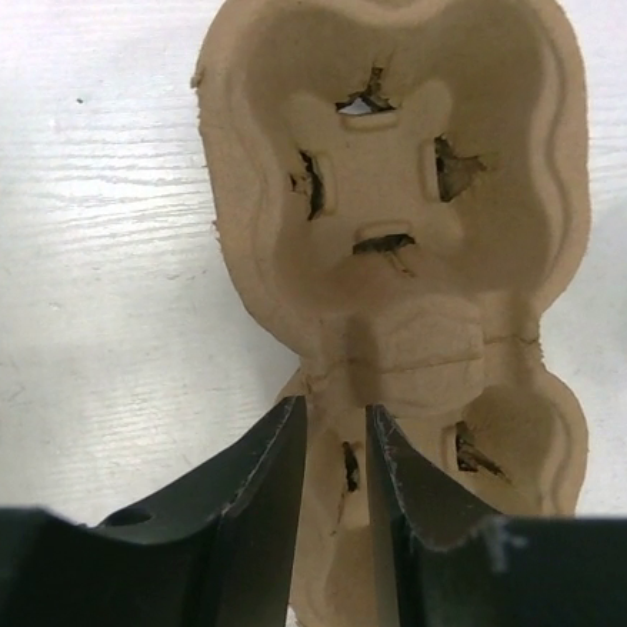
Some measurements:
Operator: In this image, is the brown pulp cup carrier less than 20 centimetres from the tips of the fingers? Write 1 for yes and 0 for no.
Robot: 1
